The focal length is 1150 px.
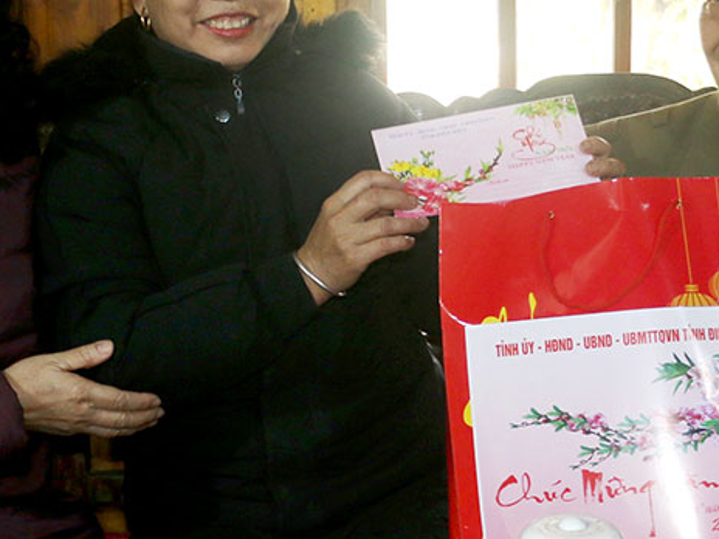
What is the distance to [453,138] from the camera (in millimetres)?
1441

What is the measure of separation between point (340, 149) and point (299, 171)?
0.09 metres

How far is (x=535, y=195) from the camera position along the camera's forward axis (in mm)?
1247

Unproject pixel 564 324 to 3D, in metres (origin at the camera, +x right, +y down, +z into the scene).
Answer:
(0.21, 0.06, 1.21)

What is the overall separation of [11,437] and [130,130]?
445 mm

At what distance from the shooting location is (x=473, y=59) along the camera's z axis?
260 cm

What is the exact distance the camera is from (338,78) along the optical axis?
5.71ft

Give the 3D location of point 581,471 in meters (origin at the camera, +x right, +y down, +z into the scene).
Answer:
(0.22, 0.20, 1.18)

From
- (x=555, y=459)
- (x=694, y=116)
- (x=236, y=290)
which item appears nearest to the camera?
(x=555, y=459)

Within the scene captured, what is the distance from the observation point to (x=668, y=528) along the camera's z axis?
119cm

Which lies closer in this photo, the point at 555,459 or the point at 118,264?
the point at 555,459

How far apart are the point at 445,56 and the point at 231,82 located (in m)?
1.05

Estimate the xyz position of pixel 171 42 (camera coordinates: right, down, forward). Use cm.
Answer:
(-27, -33, 163)

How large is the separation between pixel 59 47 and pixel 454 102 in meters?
0.93

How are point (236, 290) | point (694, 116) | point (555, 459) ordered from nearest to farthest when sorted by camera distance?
point (555, 459)
point (236, 290)
point (694, 116)

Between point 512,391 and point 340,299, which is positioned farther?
point 340,299

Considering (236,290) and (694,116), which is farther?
(694,116)

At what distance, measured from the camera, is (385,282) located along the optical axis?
1699mm

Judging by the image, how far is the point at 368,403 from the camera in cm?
161

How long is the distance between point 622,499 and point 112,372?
2.13ft

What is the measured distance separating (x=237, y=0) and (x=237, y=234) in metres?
0.33

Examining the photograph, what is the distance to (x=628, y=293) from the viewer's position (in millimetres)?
1225

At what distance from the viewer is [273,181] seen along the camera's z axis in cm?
162
